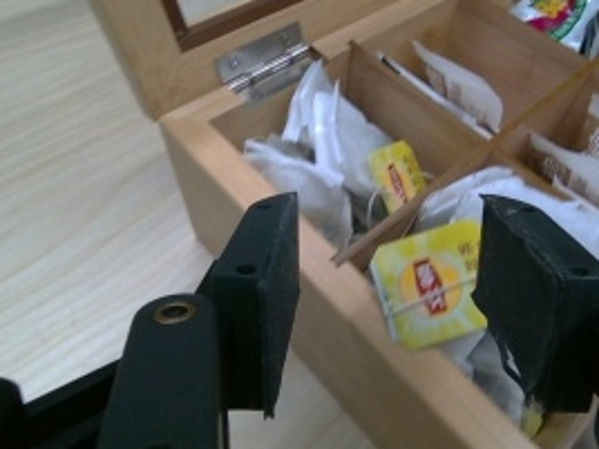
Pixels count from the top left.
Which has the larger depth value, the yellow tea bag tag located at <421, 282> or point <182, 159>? point <182, 159>
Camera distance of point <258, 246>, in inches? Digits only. 3.2
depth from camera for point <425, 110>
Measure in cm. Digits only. 17.6
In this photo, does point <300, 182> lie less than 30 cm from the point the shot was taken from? yes
